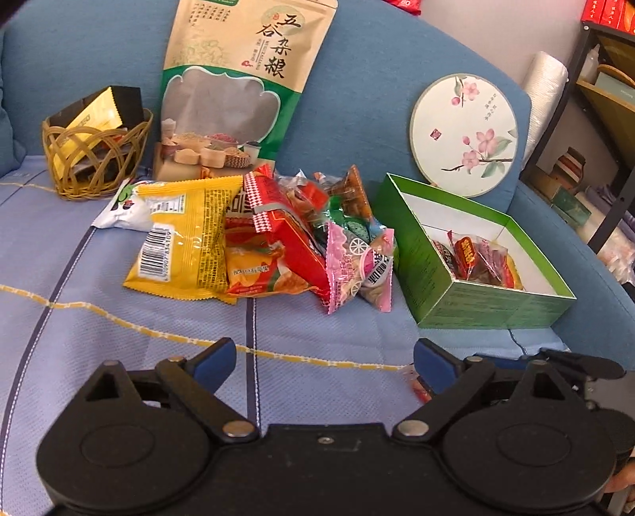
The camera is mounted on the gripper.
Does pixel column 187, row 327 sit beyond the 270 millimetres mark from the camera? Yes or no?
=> No.
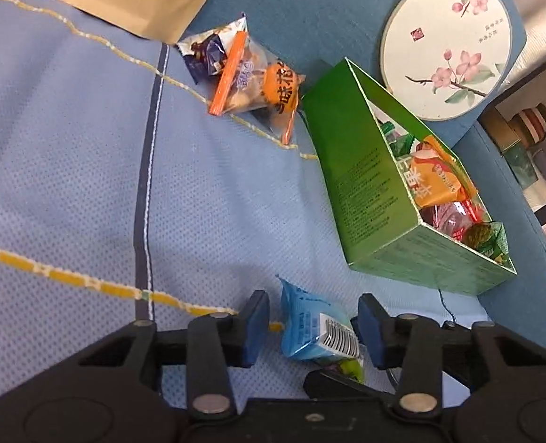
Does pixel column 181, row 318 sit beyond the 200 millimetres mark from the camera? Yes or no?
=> No.
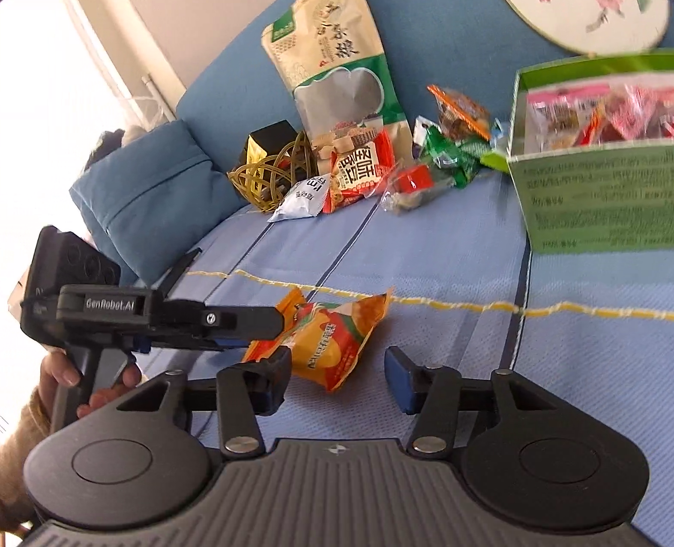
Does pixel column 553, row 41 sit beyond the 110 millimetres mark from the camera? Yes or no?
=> Yes.
